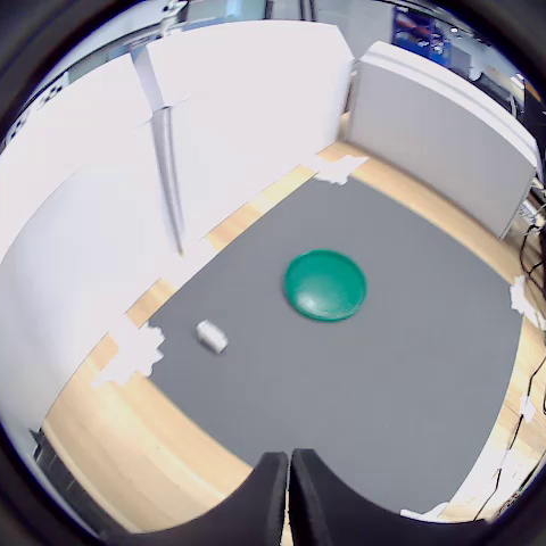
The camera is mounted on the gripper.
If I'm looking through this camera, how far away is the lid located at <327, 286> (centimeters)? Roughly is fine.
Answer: 33
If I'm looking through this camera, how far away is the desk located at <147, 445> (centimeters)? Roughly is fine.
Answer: 23
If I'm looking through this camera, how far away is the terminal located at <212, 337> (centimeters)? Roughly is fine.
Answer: 28
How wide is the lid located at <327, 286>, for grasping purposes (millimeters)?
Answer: 86
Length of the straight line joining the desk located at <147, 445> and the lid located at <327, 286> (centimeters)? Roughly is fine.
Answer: 25
